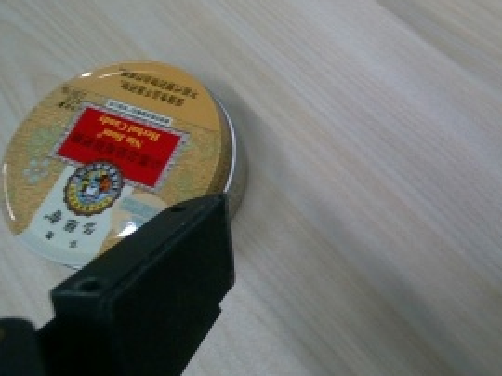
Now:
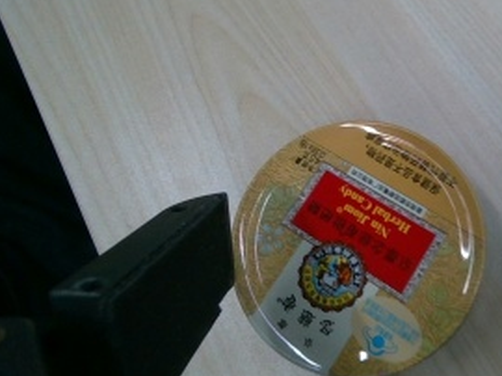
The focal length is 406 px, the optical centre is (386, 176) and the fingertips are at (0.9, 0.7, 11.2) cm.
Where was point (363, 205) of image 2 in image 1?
[119, 127]
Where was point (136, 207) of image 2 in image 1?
out of view
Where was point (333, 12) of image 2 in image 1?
out of view
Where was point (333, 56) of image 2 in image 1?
[119, 30]
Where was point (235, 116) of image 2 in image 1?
[30, 94]
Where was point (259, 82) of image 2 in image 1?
[52, 63]
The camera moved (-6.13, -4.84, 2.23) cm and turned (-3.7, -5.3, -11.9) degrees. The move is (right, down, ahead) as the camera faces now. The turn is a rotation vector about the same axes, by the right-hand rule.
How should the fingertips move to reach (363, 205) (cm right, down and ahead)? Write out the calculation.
Same point in image 1: (119, 127)
Lens distortion: small
With the camera's turn undone = (119, 127) rotated by (3.7, 5.3, 11.9) degrees = (184, 55)
Shift in x = 184 − 363 = -179 px
Pixels from centre = 184 − 386 = -202 px
Depth = (focal length × move right − pixels from centre × move ahead) ÷ shift = (406 × (-6.13) − (-202) × 2.23) ÷ (-179) = (-2488.78 − (-450.46)) ÷ (-179) = -2038.32 ÷ (-179) = 11.4 cm
Right of the camera = (x − centre x) × depth ÷ focal length = (363 − 386) × 11.4 ÷ 406 = -0.6 cm
Down from the camera = (y − centre y) × depth ÷ focal length = (205 − 176) × 11.4 ÷ 406 = 0.8 cm
From the fingertips = (right, down, depth) − fingertips = (-0.6, 0.8, 11.4) − (0.9, 0.7, 11.2) = (-1.5, 0.1, 0.2) cm
Would the fingertips close on that exact spot? yes
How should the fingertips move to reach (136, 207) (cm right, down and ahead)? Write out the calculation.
Same point in image 1: out of view, so can't triangulate
Estimated depth ≈ 14.0 cm
Right of the camera = (x − centre x) × depth ÷ focal length = (136 − 386) × 14.0 ÷ 406 = -8.6 cm
Down from the camera = (y − centre y) × depth ÷ focal length = (207 − 176) × 14.0 ÷ 406 = 1.1 cm
From the fingertips = (right, down, depth) − fingertips = (-8.6, 1.1, 14.0) − (0.9, 0.7, 11.2) = (-9.5, 0.4, 2.8) cm
Would the fingertips close on that exact spot? no
